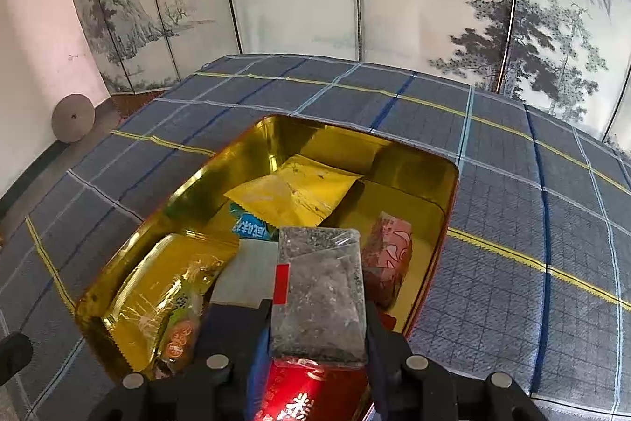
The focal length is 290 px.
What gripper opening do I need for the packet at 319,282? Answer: It's about 1.4 inches across.
